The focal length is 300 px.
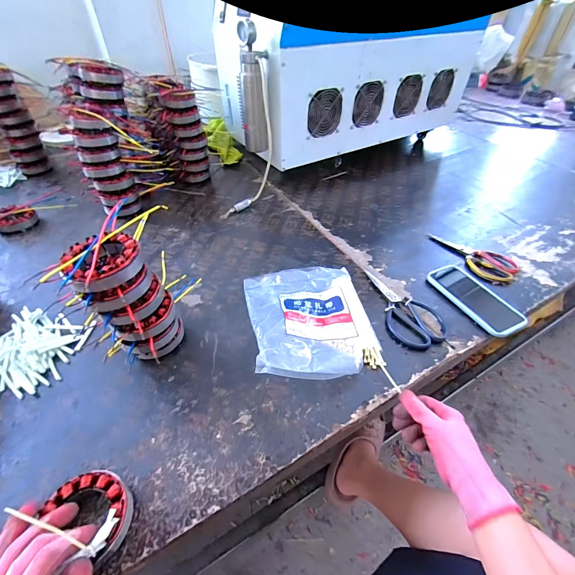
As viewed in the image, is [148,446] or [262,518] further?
[262,518]

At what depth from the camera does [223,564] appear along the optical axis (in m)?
0.721

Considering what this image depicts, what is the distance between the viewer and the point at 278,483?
0.826 meters

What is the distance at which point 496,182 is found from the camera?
1.007 m

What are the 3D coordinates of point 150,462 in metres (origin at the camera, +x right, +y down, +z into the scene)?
(-0.167, 0.213, 0.370)

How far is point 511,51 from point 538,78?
36.5 cm

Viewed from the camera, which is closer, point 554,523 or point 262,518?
point 262,518

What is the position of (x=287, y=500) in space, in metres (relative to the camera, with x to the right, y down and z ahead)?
(0.001, 0.478, 0.681)

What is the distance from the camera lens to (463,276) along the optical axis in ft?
1.970

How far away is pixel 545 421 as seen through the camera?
942 millimetres

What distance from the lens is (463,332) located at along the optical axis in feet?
1.683

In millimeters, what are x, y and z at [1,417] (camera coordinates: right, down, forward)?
(-380, 172, 403)

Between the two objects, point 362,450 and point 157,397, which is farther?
point 362,450

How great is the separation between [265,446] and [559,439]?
3.352 feet

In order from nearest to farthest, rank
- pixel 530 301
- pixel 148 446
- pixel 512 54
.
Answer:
pixel 148 446 → pixel 530 301 → pixel 512 54

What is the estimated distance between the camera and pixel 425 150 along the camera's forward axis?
1.150 metres

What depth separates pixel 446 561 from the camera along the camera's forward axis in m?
0.371

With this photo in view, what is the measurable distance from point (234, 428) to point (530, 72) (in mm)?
2799

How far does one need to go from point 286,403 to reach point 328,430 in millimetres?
66

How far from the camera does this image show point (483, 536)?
0.299m

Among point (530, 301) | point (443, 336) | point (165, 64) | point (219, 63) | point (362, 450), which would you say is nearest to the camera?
point (443, 336)

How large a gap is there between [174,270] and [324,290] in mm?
313

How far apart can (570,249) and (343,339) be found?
23.92 inches
